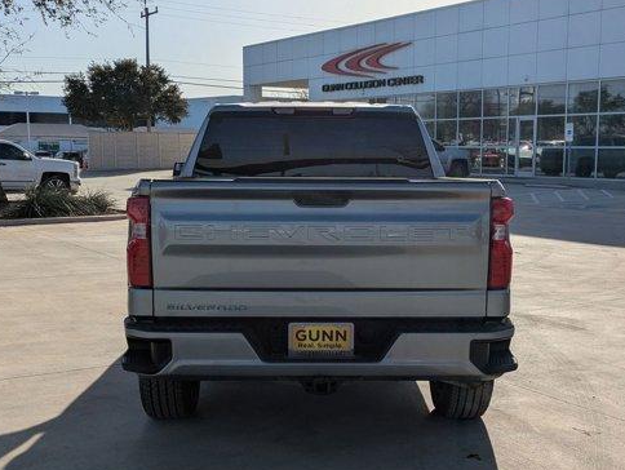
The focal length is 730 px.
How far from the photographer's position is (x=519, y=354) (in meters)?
6.16

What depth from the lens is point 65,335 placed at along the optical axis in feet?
21.8

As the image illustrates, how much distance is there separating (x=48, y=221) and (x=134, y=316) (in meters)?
13.1

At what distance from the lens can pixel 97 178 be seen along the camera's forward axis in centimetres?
3537

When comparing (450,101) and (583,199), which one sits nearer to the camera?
(583,199)

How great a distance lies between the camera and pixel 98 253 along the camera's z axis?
11.7 meters

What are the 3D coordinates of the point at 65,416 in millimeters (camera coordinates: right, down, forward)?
(-1592, 1168, 4710)

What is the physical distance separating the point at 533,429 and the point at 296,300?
1845 millimetres

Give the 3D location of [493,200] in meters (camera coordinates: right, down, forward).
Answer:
(0.95, -0.18, 3.82)

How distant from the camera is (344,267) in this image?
3.82 metres

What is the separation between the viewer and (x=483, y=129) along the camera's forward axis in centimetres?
3380

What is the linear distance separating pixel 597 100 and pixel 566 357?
25161 millimetres

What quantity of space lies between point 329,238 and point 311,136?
77.1 inches

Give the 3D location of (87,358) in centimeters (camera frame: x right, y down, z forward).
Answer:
(-183, 100, 595)

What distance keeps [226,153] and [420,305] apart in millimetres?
2312

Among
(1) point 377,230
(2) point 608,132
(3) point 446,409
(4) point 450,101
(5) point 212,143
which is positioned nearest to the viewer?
(1) point 377,230

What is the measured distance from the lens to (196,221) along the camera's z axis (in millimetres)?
3761

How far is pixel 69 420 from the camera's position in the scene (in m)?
4.64

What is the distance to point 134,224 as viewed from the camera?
3808 millimetres

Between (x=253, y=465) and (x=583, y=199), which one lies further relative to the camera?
(x=583, y=199)

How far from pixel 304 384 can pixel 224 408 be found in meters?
1.08

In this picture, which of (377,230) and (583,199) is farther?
(583,199)

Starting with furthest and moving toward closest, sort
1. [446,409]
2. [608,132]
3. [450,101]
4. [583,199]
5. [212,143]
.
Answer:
1. [450,101]
2. [608,132]
3. [583,199]
4. [212,143]
5. [446,409]
